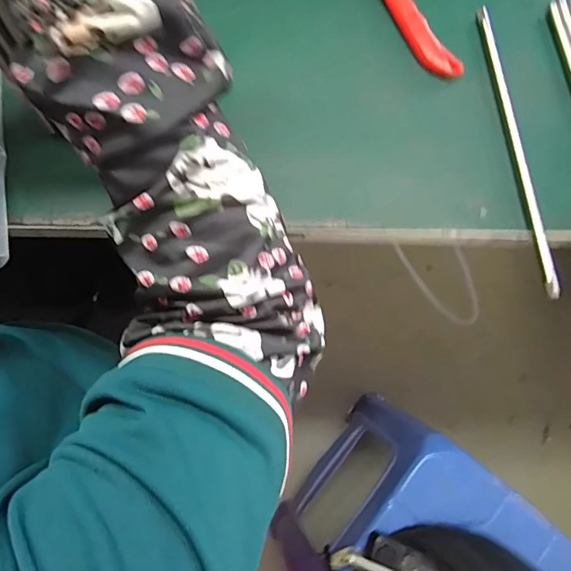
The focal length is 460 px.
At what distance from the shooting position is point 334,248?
1041 mm

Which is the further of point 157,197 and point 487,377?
point 487,377

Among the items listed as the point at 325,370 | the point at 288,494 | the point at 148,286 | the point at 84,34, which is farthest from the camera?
the point at 325,370

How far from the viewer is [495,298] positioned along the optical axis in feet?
3.379

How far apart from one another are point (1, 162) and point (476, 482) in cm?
60.5

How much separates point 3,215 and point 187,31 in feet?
0.776

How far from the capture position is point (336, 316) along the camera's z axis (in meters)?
1.081

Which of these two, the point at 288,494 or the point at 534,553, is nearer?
the point at 534,553

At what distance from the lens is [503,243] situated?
34.5 centimetres

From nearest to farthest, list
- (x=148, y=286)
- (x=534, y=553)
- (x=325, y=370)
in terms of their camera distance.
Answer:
1. (x=148, y=286)
2. (x=534, y=553)
3. (x=325, y=370)

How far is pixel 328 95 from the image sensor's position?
0.378 meters

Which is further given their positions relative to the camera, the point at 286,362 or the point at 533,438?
the point at 533,438

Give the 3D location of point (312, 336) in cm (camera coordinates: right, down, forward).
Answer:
(1.3, 2.4, 22.7)

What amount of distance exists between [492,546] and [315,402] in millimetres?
528

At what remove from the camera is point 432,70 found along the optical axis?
0.368 meters

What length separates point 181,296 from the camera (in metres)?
0.204

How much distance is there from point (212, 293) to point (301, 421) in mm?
869

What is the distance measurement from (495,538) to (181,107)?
59.8cm

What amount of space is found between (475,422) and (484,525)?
457 mm

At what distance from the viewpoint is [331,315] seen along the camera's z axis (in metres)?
1.085

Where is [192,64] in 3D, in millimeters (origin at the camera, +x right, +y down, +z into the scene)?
(-38, -91, 185)

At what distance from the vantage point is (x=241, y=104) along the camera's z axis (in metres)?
0.373

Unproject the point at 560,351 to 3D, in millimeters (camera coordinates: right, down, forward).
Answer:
(575, 136, 1000)
